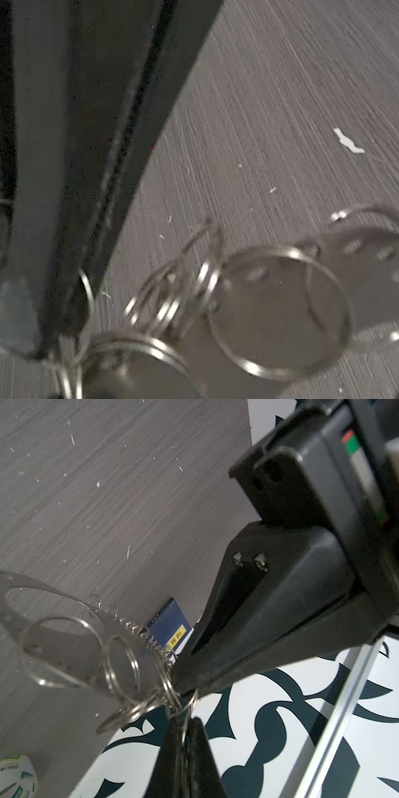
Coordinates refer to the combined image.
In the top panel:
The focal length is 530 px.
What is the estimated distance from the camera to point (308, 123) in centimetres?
51.5

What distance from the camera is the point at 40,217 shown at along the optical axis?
0.247ft

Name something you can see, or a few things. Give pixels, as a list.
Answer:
- keyring (277,311)

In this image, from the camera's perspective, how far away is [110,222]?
0.09 metres

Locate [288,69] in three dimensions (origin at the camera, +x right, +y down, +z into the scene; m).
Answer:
(0.084, -0.125, 0.558)

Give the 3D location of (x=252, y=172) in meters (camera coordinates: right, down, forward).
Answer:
(0.043, -0.026, 0.511)

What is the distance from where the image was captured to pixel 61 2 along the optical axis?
5.6cm

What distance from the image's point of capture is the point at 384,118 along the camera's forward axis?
487 mm

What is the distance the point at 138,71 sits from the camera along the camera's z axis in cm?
7.6

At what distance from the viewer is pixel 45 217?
2.96 inches

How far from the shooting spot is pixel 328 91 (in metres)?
0.52
